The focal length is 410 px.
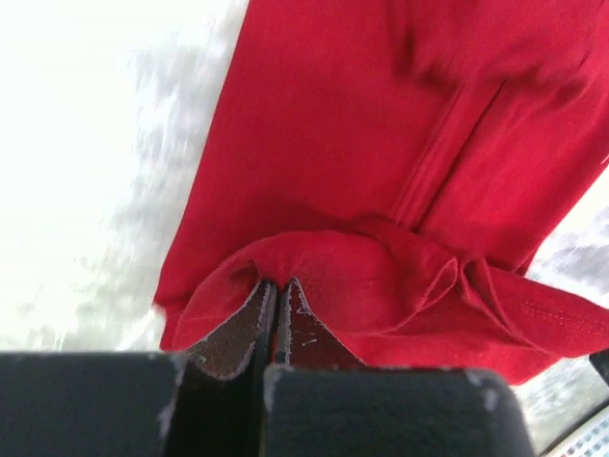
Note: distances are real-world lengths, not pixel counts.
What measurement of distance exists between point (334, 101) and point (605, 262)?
0.934 ft

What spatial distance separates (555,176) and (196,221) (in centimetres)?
22.5

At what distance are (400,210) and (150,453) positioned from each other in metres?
0.22

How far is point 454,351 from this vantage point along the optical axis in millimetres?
249

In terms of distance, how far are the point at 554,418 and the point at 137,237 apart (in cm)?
45.4

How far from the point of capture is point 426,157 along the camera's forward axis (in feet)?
0.75

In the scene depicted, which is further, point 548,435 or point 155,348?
point 548,435

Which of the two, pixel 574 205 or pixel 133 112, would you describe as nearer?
pixel 133 112

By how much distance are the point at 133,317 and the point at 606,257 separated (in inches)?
14.30

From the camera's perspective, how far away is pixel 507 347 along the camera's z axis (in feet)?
0.79

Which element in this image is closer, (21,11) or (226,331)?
(226,331)

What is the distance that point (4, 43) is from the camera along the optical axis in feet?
0.52

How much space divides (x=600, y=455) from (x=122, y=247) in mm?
490

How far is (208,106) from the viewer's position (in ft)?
0.63

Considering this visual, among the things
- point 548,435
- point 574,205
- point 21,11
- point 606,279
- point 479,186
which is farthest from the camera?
point 548,435

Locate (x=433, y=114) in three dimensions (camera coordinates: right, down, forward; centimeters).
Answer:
(7.0, -6.1, 22.1)

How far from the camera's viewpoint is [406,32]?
197mm

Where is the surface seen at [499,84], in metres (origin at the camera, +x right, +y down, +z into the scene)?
(0.105, -0.078, 0.221)

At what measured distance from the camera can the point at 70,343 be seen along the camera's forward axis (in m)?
0.22

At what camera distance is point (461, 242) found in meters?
0.27

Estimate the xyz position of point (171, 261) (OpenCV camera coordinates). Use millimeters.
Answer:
(-71, 18, 217)

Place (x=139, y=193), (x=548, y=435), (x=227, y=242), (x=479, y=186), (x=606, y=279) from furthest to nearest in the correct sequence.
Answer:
1. (x=548, y=435)
2. (x=606, y=279)
3. (x=479, y=186)
4. (x=227, y=242)
5. (x=139, y=193)

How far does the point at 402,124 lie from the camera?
221 mm
